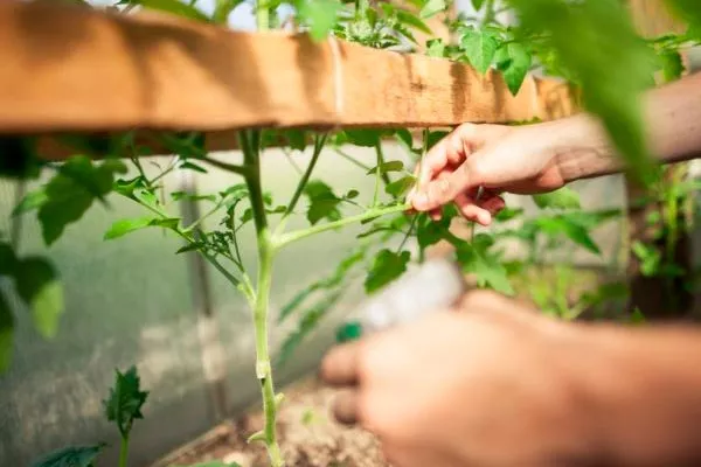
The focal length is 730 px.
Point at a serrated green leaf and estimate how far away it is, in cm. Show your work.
Pixel: (74, 193)
Edges: (41, 229), (105, 161)
Span in pixels = sqrt((105 - 41)^2 + (229 - 161)^2) = 93 px
Physical span: about 7.5 cm
Depth = focal length * physical span / span in pixels = 730 * 7.5 / 93 = 58.9 cm
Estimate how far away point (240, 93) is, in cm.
54.5
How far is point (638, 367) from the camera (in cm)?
46.7
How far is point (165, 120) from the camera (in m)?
0.513
